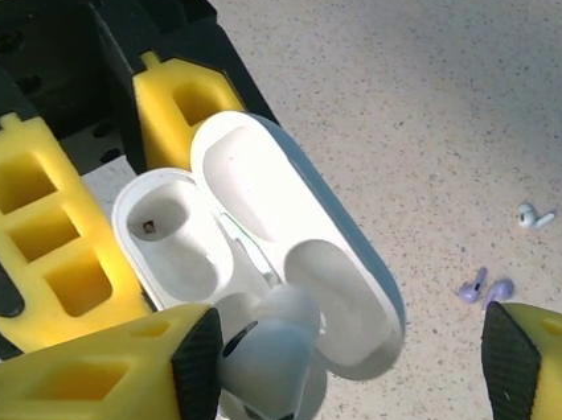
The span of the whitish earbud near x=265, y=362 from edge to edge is 1.5 cm.
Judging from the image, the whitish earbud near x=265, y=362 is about 2.4 cm long.
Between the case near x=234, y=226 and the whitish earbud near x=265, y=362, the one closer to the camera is the whitish earbud.
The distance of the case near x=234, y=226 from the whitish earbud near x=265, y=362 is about 3.0 cm.
